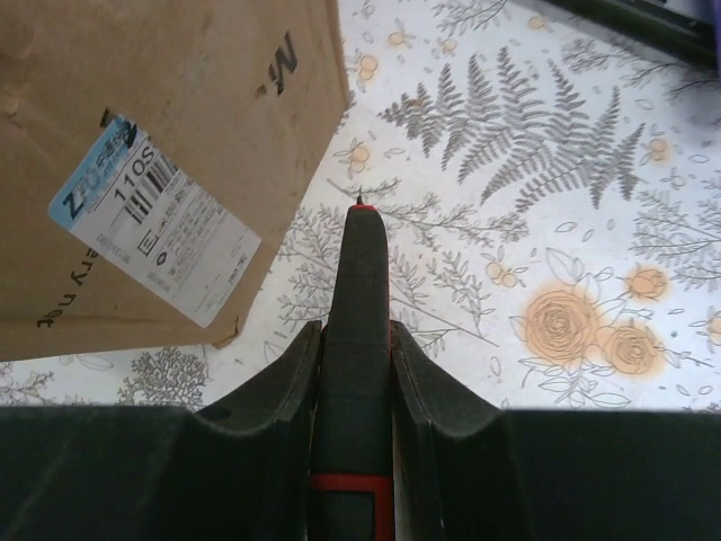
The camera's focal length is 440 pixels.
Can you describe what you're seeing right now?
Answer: I see my dark gripper over a white surface patterned with grey ferns and orange flowers, with a brown cardboard box bearing a printed label on the left and a dark bar in the top right corner.
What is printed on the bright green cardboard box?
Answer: The cardboard box is brown, not bright green, and it has some black lettering printed on it.
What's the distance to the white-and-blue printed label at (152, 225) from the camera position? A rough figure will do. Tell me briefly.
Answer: 15 cm, roughly.
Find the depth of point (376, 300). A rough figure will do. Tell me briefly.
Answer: It's 13 cm away.
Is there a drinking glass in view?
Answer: No, I don't see a drinking glass.
